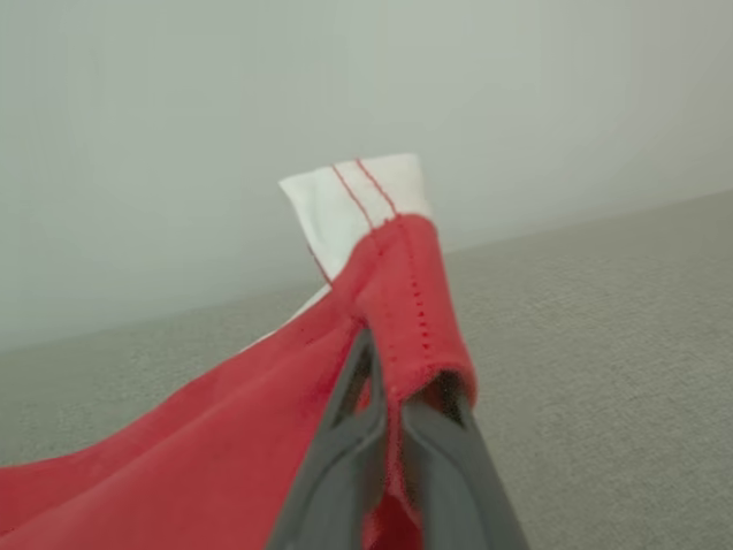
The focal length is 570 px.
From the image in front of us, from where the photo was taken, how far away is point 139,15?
0.414 m

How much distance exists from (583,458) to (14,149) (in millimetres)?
444

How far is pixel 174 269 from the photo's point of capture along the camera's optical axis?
0.513m

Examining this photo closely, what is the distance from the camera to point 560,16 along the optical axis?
0.511 meters

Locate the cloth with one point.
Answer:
(405,283)

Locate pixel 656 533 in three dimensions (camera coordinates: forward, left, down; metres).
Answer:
(0.215, -0.114, 0.102)

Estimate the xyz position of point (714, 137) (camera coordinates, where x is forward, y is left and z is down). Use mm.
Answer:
(635, -402, -160)

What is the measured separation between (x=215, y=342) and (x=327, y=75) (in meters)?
0.258

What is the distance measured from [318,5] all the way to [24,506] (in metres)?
0.391

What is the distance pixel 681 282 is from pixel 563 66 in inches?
10.48

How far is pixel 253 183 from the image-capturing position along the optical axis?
49.9 cm

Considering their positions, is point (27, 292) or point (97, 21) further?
point (27, 292)

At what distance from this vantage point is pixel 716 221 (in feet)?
1.513

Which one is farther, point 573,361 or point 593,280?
point 593,280

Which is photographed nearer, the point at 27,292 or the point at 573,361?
the point at 573,361

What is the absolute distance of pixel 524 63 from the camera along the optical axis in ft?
1.719

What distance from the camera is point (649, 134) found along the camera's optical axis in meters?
0.606

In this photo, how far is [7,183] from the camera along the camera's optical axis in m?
0.439
